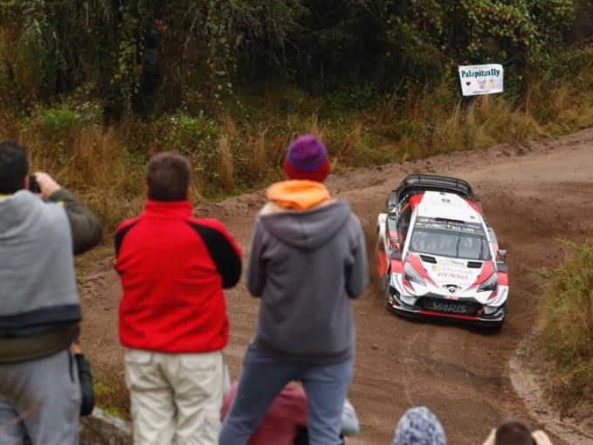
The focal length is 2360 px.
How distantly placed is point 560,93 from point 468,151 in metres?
5.17

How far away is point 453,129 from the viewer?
48.7 meters

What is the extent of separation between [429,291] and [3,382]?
72.8ft

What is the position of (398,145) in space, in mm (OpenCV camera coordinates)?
(2058, -1552, 47657)

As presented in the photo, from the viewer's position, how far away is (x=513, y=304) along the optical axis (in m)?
36.4

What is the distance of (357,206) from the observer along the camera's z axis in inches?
1648

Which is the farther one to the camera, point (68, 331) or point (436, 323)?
point (436, 323)

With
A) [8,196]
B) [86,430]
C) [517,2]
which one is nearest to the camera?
[8,196]

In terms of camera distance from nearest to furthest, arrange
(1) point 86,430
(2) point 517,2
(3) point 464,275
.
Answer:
(1) point 86,430
(3) point 464,275
(2) point 517,2

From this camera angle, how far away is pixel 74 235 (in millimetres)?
12255

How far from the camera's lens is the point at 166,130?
141 ft

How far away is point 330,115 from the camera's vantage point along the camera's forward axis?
48.6 meters

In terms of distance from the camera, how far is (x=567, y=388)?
30.6 m

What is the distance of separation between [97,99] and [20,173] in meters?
31.9

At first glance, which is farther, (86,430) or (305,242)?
(86,430)

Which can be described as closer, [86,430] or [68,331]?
[68,331]

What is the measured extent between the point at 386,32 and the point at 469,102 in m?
2.93

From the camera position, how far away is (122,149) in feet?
136

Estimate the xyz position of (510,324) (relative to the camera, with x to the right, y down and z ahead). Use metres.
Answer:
(3.20, 1.53, 35.17)

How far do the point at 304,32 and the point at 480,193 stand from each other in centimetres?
728

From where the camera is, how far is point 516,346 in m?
33.9

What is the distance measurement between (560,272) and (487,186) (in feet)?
32.1

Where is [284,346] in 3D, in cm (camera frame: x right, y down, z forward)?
(-6, 64, 1218)
